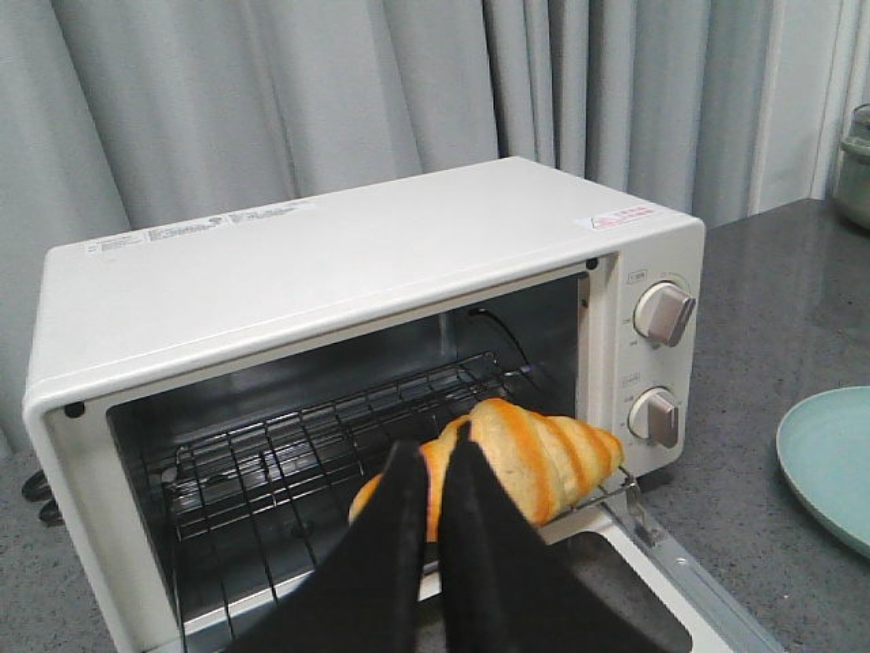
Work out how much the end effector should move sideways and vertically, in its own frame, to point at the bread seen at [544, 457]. The in-plane displacement from the gripper axis to the bread seen at [544, 457] amounts to 5.8 cm right and 12.3 cm down.
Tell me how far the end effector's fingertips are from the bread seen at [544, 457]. The bread seen at [544, 457] lies roughly 23.5 cm from the fingertips.
